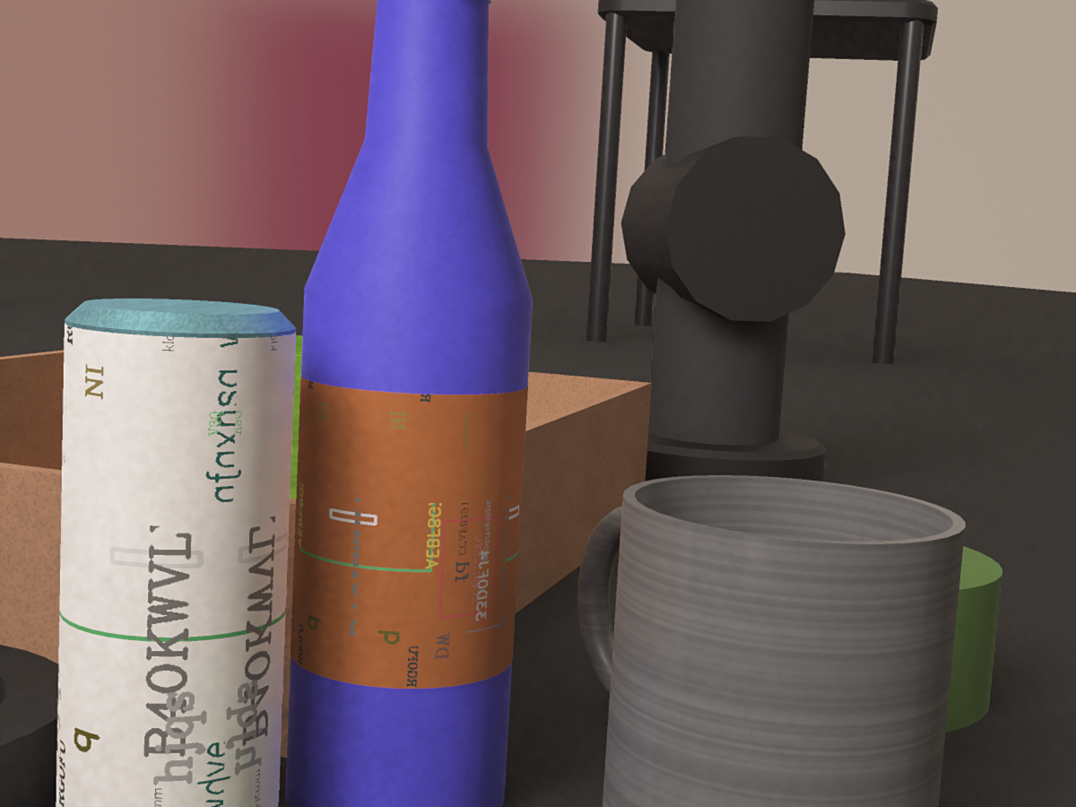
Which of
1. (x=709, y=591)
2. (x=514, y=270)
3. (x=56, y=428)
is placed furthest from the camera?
(x=56, y=428)

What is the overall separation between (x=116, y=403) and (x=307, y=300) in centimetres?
6.7

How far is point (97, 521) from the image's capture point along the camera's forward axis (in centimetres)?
32.9

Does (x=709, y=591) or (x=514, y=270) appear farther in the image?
(x=514, y=270)

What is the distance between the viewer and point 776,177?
822 millimetres

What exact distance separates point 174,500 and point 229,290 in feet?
7.827

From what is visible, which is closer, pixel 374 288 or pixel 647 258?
pixel 374 288

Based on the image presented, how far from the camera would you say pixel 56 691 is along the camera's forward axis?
1.310 feet

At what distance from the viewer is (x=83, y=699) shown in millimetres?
336

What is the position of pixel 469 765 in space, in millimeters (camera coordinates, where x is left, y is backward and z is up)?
(18, -380, -94)

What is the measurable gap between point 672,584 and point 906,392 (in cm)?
125.0

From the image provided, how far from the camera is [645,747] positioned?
366 millimetres

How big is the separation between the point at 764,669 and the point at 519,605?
0.262 meters

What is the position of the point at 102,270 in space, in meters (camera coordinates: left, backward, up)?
(0.915, -3.080, 0.280)

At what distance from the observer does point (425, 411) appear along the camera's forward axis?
1.183 feet

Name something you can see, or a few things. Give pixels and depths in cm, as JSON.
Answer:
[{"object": "mug", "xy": [772, 643], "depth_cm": 34.4}]

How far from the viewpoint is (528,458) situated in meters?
0.593

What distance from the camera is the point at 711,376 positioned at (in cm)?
85.1
